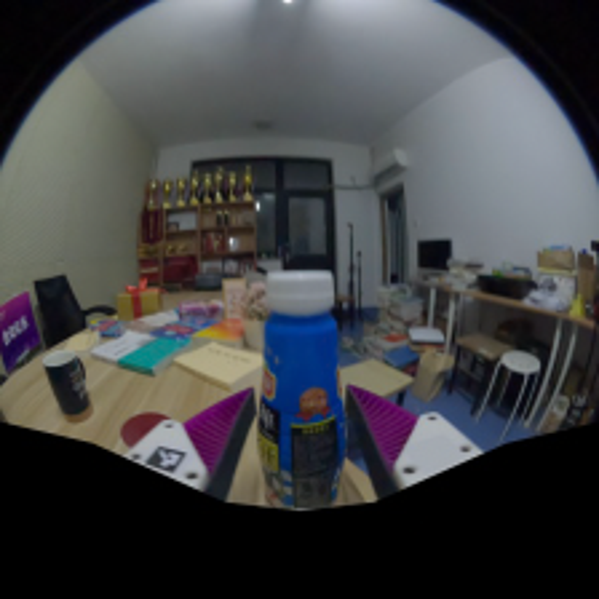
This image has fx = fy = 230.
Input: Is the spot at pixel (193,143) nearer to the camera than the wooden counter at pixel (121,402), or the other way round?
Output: the wooden counter at pixel (121,402)
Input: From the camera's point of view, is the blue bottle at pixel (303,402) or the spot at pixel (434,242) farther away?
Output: the spot at pixel (434,242)
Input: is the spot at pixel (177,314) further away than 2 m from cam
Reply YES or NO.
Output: NO
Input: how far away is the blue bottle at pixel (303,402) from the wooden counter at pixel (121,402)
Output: 0.38 m
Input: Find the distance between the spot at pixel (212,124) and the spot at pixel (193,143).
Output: 0.67 m
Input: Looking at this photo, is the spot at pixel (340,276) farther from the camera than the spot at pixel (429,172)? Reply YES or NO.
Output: YES
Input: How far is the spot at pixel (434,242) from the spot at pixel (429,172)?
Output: 0.87 m
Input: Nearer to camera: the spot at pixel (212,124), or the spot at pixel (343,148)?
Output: the spot at pixel (212,124)
